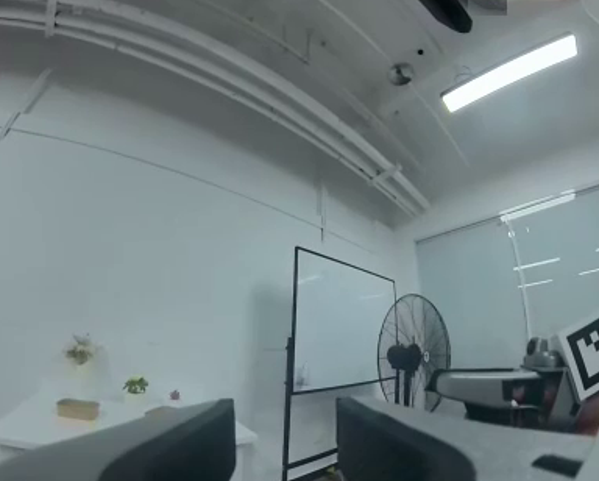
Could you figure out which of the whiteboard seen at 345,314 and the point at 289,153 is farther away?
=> point at 289,153
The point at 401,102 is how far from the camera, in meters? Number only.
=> 2.617
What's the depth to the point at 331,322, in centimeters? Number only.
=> 151.3
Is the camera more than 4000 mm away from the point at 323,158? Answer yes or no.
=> no
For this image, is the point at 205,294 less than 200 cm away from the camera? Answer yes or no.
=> yes
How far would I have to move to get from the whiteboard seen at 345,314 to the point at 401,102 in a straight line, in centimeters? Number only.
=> 258.5
